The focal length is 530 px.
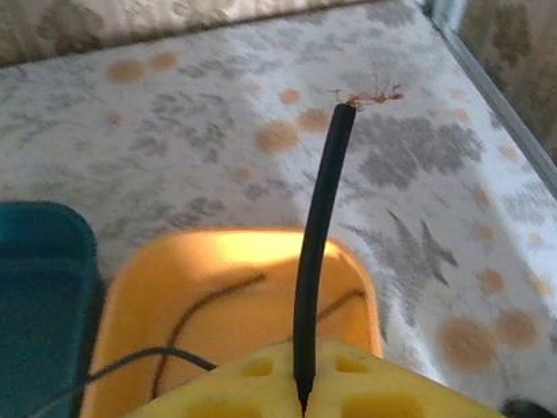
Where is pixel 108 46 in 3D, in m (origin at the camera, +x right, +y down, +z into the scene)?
(-0.187, -0.179, 0.573)

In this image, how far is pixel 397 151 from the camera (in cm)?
47.3

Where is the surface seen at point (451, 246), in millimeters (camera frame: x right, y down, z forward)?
(138, 29, 418)

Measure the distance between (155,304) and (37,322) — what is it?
8.9 cm

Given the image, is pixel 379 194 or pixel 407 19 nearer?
pixel 379 194

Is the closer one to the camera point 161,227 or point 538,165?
point 161,227

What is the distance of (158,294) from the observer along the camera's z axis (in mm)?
371

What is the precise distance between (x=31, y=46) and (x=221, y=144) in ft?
0.811

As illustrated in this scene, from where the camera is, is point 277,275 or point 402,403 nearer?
point 402,403

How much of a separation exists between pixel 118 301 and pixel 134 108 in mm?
241

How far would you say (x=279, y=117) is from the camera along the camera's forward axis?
49.7 cm

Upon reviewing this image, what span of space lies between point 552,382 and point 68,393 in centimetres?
30.8

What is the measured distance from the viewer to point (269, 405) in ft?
0.235

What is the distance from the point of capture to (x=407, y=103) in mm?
505

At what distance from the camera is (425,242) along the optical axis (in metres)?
0.420

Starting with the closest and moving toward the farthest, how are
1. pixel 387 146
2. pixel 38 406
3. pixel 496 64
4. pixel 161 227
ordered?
pixel 38 406 < pixel 161 227 < pixel 387 146 < pixel 496 64

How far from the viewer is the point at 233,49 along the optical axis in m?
0.554

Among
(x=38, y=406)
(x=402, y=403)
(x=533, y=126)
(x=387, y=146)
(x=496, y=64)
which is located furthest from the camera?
(x=496, y=64)

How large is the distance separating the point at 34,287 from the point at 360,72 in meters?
0.357

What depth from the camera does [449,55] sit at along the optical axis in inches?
21.42

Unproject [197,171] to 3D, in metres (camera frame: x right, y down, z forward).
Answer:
(-0.071, -0.033, 0.464)

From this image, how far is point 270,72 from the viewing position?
1.748 ft

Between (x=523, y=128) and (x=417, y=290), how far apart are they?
25.1 centimetres
